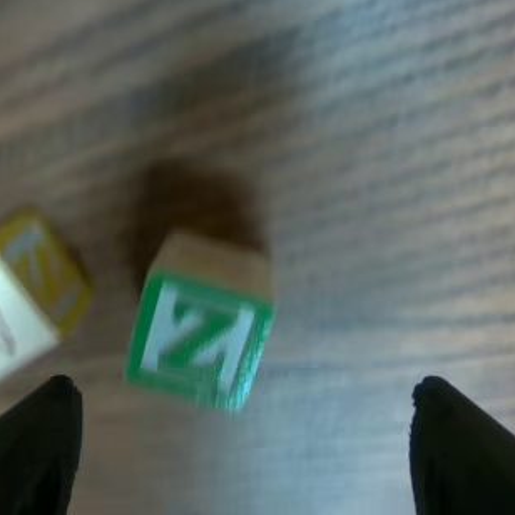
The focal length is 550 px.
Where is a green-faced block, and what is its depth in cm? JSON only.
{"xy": [206, 316], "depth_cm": 12.4}
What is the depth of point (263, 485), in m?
0.171
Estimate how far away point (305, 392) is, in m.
0.162
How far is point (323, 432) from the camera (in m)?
0.165
